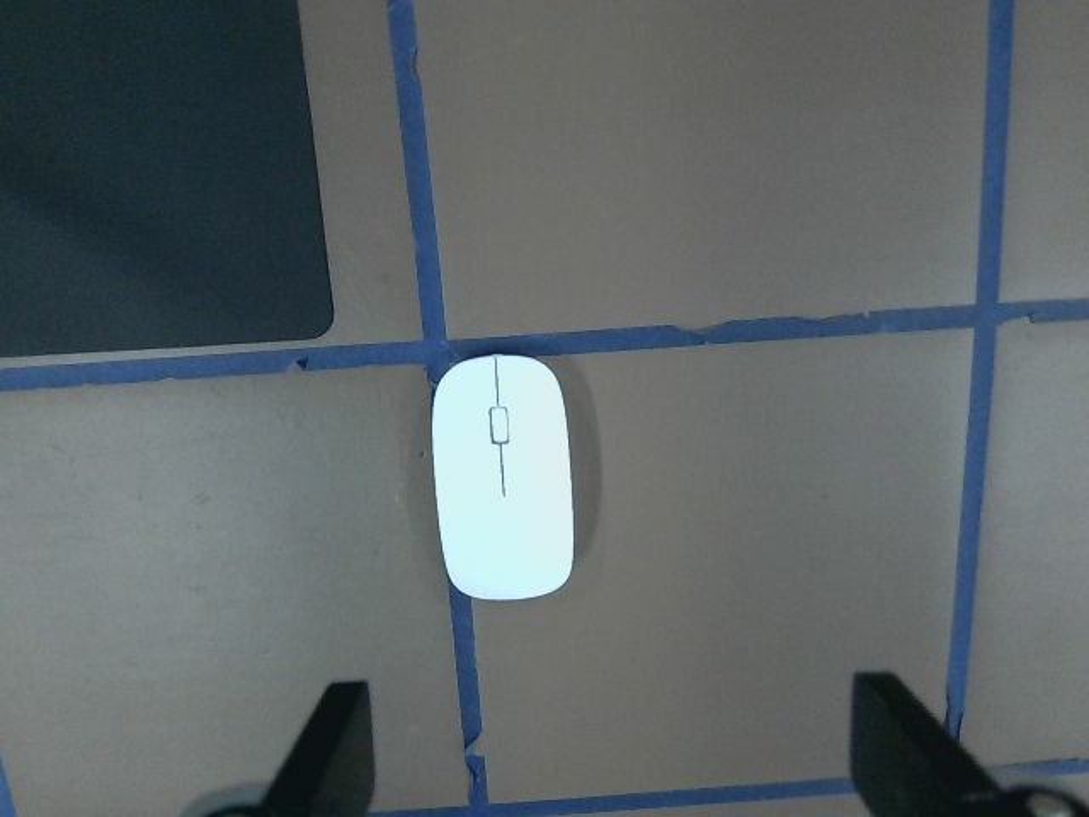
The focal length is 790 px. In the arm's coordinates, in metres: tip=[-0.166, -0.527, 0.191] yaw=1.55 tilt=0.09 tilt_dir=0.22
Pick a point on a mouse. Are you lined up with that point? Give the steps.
Mouse: at (501, 450)
Going straight down, the gripper lands at: (565, 452)
Offset right in the picture ≈ -0.028 m
Offset up in the picture ≈ 0.002 m
Picture right, in the arm's axes = (cos(yaw), sin(yaw)) = (cos(1.55), sin(1.55)) = (0.021, 1.000)
Picture up, in the arm's axes = (-sin(yaw), cos(yaw)) = (-1.000, 0.021)
Move = offset right × picture right + offset up × picture up = -0.028 × (0.021, 1.000) + 0.002 × (-1.000, 0.021) = (-0.003, -0.028) m
Goal = tip + move = (-0.166, -0.527) + (-0.003, -0.028) = (-0.169, -0.555) m
Distance to move = √((-0.003)² + (-0.028)²) = 0.028 m
Lined up (within 0.02 m)? 0.028 ≥ 0.02, so no
